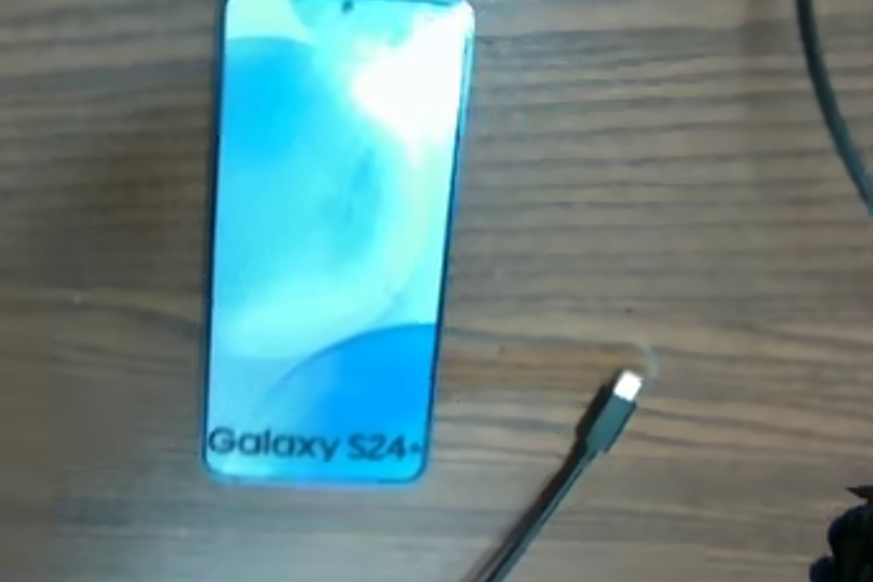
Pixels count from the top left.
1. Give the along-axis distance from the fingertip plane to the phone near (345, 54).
18.1cm
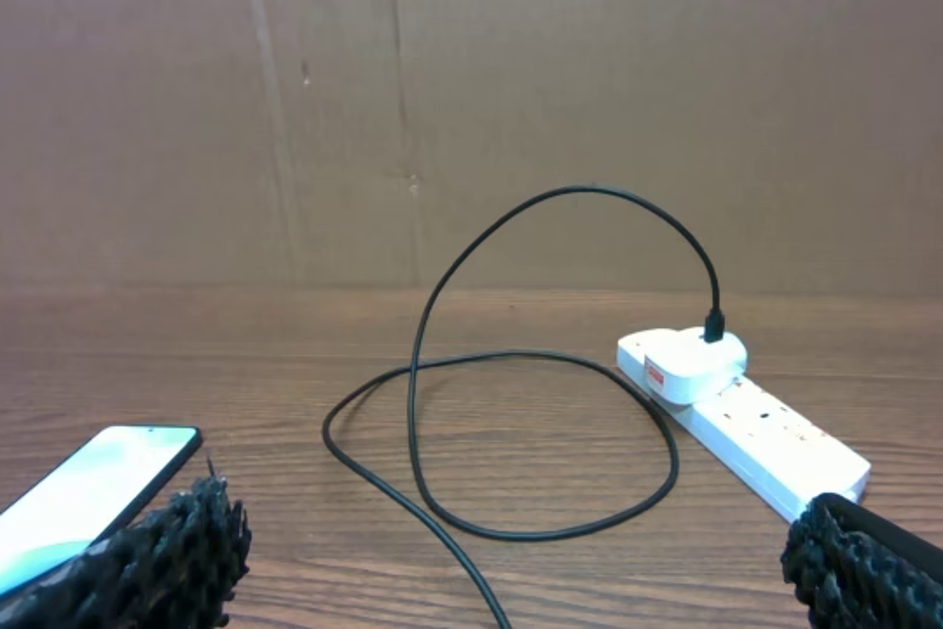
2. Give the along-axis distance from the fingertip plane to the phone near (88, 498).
19.1cm
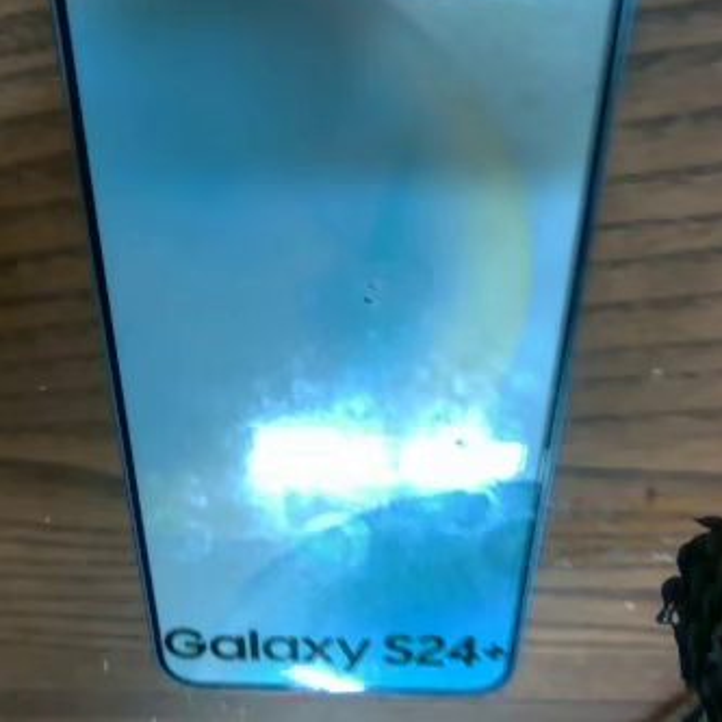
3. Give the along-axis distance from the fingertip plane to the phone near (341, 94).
3.0cm
